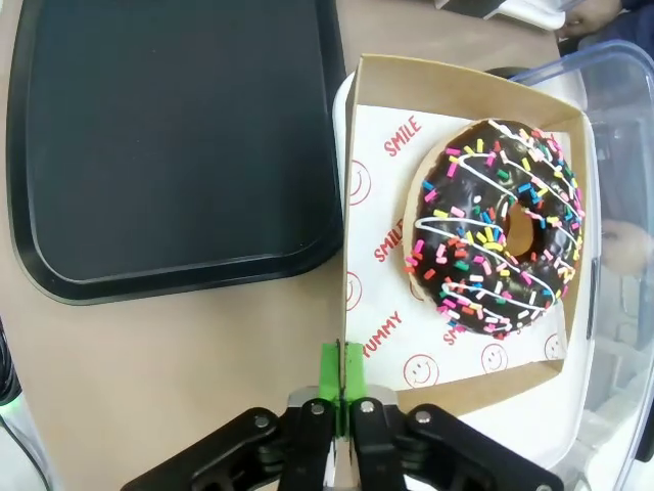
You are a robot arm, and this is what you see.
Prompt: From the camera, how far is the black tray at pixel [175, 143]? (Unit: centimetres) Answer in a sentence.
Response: The black tray at pixel [175, 143] has a depth from the camera of 24.2 cm.

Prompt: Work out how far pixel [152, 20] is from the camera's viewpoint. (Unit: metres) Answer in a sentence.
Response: The z-distance from the camera to pixel [152, 20] is 0.229 m.

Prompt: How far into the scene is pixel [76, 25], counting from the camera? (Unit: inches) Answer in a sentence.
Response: The estimated depth of pixel [76, 25] from the camera is 8.2 in.

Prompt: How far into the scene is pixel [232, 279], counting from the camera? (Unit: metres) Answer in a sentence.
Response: The z-distance from the camera to pixel [232, 279] is 0.250 m.

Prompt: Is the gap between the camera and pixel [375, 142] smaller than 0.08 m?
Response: No

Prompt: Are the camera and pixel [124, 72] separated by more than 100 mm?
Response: Yes

